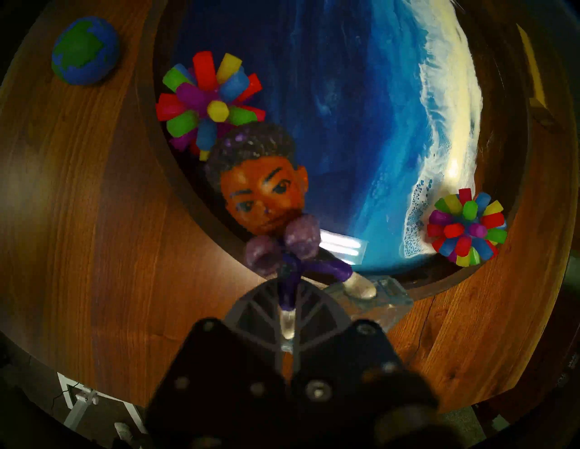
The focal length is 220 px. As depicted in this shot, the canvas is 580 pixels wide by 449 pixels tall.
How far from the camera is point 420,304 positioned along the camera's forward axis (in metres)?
0.252

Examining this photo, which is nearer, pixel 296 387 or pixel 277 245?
pixel 296 387

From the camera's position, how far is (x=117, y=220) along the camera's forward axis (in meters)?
0.191

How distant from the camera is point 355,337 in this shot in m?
0.071

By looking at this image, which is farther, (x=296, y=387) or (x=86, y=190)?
(x=86, y=190)

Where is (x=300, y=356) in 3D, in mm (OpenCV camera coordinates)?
(5, 41, 65)

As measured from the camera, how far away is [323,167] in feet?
0.657

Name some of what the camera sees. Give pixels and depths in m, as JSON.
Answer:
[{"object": "purple doll", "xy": [266, 194], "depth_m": 0.107}]

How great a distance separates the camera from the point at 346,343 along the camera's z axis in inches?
2.69

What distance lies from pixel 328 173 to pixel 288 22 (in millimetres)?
147

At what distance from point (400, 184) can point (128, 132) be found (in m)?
0.264

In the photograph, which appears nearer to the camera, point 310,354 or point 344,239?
point 310,354

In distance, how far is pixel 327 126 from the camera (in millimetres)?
195

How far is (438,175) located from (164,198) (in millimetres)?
276

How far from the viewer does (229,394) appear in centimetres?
5.1

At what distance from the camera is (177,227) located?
0.200m

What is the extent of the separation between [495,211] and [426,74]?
156mm

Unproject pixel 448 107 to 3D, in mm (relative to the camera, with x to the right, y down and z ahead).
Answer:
(177, -126, 209)
